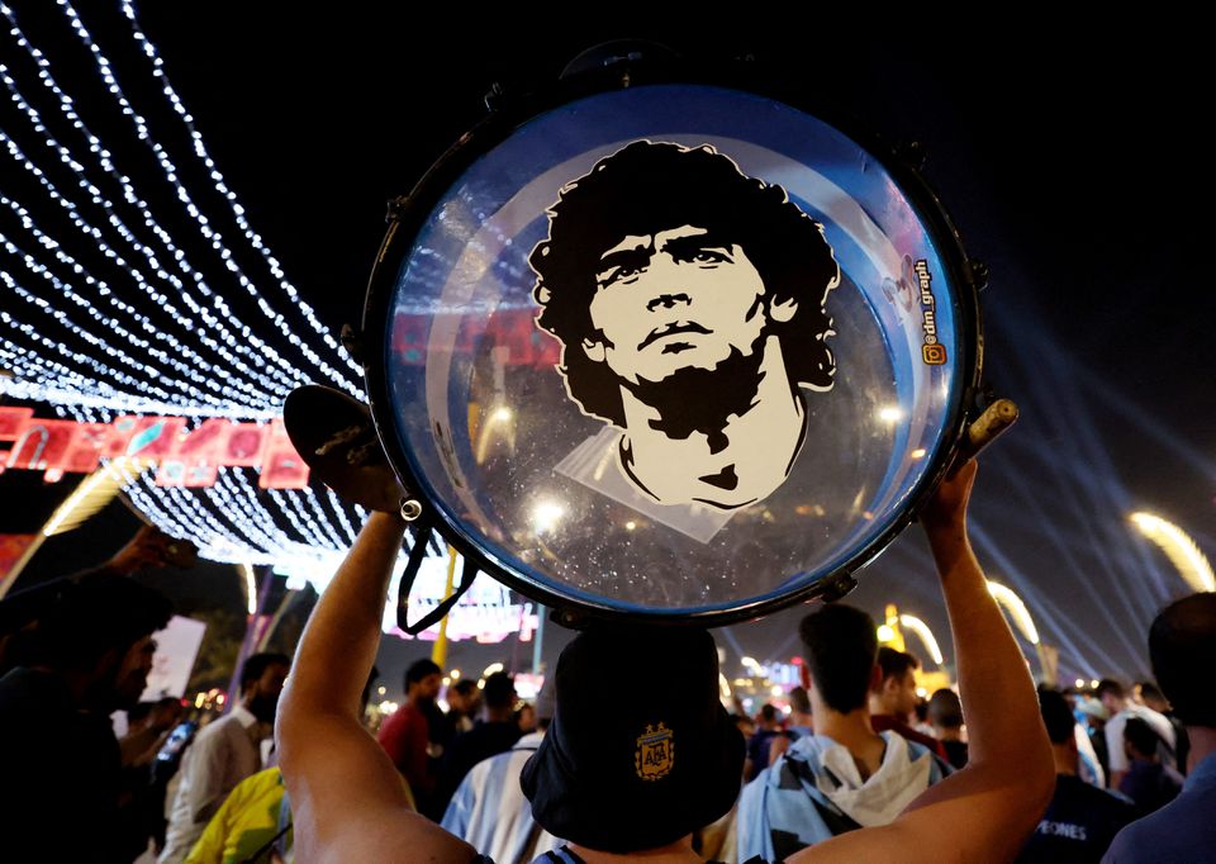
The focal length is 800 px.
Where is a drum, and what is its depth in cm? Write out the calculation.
Location: (671, 347)
Edge pixels: (362, 332), (975, 362)
Apparent span = √((975 - 362)² + (362 - 332)²) = 614 px
Real span ≈ 61.5 cm
Depth = focal length · real span / apparent span = 800 · 61.5 / 614 = 80.1 cm
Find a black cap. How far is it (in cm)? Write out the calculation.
Location: (636, 740)
Edge pixels: (595, 849), (677, 628)
Apparent span = √((677 - 595)² + (849 - 628)²) = 236 px
Real span ≈ 27.0 cm
Depth = focal length · real span / apparent span = 800 · 27.0 / 236 = 91.5 cm
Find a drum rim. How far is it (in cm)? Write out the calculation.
Location: (599, 84)
Edge pixels: (366, 292), (979, 383)
Apparent span = √((979 - 366)² + (383 - 292)²) = 620 px
Real span ≈ 56.6 cm
Depth = focal length · real span / apparent span = 800 · 56.6 / 620 = 73.0 cm
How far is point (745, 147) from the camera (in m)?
0.813
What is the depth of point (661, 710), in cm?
91.4
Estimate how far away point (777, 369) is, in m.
0.810
